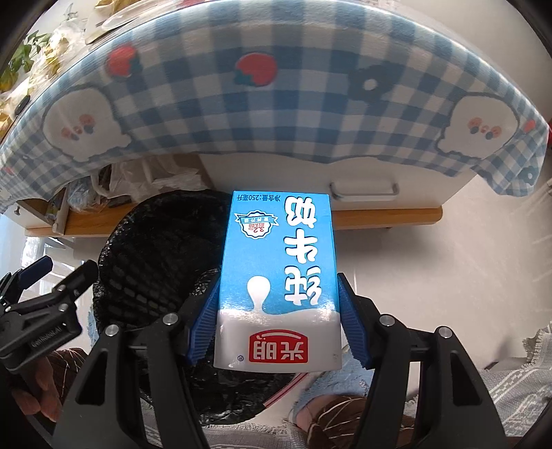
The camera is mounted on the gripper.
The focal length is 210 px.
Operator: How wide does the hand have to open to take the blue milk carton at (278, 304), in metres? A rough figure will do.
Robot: 0.06m
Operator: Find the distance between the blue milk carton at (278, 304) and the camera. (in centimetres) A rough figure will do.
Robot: 10cm
